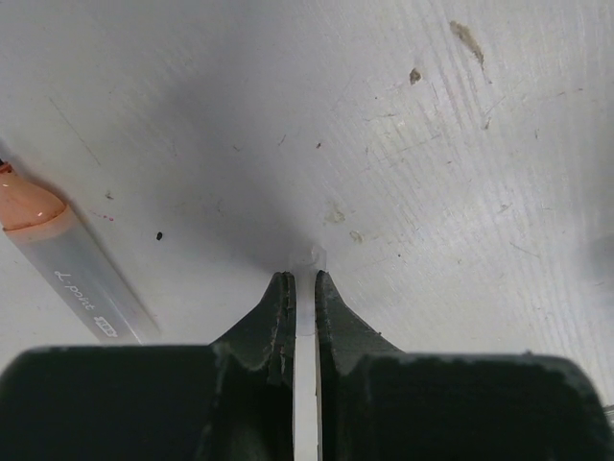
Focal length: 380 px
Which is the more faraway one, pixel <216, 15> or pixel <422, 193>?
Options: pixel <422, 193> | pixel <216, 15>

pixel <422, 193>

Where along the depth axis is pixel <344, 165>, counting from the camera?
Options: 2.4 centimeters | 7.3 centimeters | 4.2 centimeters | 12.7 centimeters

12.7 centimeters

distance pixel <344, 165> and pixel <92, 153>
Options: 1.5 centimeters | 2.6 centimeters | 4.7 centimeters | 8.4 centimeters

8.4 centimeters

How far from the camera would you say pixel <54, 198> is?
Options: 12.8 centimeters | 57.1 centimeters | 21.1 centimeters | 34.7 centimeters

12.8 centimeters

